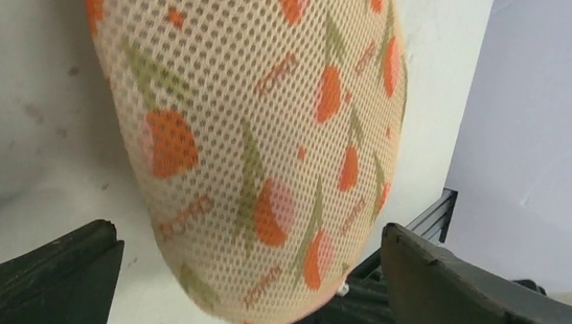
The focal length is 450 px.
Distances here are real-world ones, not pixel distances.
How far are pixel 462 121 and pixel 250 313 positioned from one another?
0.60 meters

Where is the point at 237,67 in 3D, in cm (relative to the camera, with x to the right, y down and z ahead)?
(-1.5, -2.8, 13.7)

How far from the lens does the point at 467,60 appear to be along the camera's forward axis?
56.8 centimetres

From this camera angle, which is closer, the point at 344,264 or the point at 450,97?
the point at 344,264

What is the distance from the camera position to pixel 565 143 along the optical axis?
62.1 cm

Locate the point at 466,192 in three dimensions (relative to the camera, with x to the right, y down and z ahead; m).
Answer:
(0.279, 0.048, 0.712)

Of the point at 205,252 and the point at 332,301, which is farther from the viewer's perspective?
the point at 332,301

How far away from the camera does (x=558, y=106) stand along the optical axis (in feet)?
2.02

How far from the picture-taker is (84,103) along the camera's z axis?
0.556 ft

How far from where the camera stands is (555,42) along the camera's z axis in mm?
603

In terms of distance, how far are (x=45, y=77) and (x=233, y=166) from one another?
7.5cm

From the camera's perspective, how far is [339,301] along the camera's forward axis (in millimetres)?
241

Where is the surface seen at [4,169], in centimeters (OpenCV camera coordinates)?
(-9.8, 0.3, 15.2)

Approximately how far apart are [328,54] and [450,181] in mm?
607

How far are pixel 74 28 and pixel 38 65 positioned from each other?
0.02 m

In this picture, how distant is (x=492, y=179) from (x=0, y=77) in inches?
26.61

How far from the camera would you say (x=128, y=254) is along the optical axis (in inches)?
8.24

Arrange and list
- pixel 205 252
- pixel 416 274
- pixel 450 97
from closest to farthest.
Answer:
pixel 416 274 → pixel 205 252 → pixel 450 97

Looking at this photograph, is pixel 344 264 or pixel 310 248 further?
pixel 344 264

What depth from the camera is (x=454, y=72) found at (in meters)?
0.54

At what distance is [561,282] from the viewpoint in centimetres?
66.1

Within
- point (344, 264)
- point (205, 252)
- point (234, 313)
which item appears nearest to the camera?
point (205, 252)

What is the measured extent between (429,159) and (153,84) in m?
0.49
